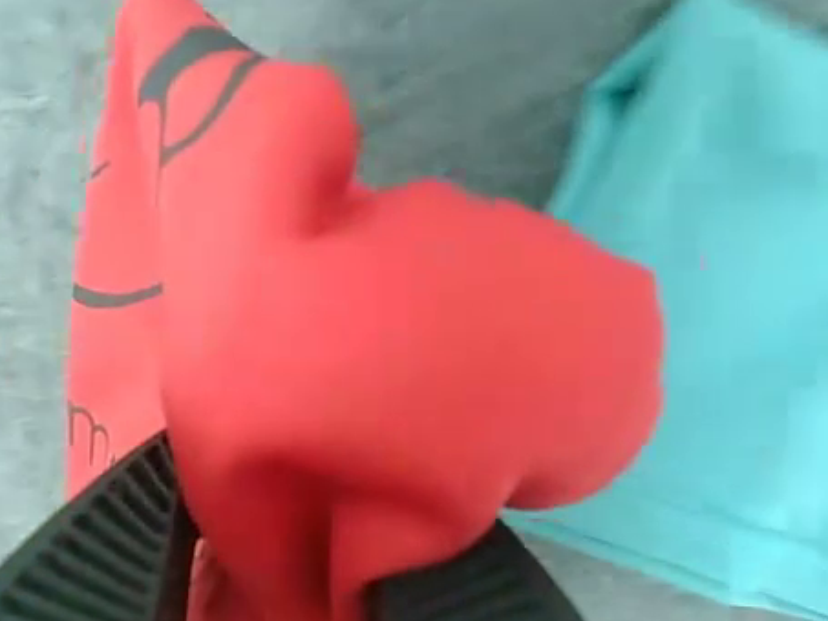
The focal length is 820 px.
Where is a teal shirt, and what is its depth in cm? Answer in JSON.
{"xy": [759, 282], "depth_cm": 24.1}
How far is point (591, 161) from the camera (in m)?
0.250
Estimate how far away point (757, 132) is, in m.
0.229
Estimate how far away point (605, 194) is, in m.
0.238
